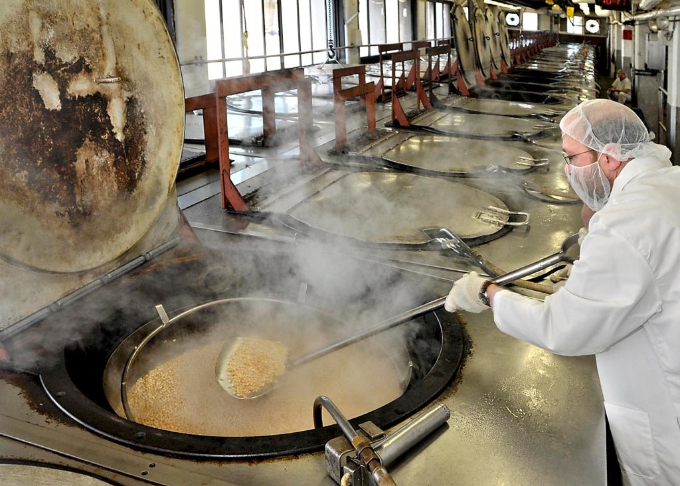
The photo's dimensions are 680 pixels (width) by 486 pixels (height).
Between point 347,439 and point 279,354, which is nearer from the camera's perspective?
point 347,439

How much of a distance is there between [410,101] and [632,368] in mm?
6083

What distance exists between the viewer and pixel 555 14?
31.3 m

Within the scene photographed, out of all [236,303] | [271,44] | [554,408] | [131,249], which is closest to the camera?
[554,408]

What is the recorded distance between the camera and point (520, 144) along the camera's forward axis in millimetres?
5215

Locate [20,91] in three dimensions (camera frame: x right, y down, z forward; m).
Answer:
(-0.86, -0.41, 1.70)

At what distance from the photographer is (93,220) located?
78.8 inches

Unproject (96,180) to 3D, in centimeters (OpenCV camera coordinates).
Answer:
(-78, -20, 200)

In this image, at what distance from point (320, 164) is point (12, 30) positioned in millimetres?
2574

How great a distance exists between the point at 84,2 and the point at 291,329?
157 centimetres

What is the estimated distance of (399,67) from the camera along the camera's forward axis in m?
11.7

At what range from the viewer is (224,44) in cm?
1141

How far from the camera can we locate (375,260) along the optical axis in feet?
8.78

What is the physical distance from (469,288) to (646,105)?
42.9 ft

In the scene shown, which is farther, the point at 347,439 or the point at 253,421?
the point at 253,421

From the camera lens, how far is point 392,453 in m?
1.43

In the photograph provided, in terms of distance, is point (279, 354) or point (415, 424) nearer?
point (415, 424)

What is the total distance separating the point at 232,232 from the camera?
3.02 metres

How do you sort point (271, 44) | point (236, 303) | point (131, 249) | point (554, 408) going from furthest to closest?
point (271, 44)
point (236, 303)
point (131, 249)
point (554, 408)

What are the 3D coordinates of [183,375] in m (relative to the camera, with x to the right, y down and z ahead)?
(-0.64, 0.55, 2.59)

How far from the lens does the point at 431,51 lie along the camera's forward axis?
316 inches

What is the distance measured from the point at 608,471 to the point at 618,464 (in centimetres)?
6

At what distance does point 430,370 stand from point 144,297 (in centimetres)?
132
